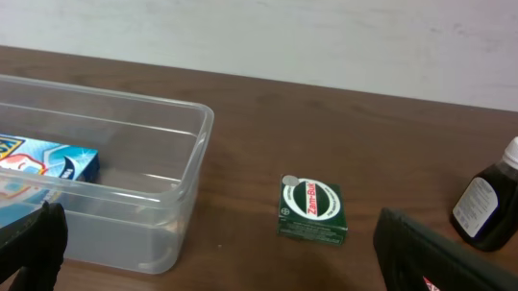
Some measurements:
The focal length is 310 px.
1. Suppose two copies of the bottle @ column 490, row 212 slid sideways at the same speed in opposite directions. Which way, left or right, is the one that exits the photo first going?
right
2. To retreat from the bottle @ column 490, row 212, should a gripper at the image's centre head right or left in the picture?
left
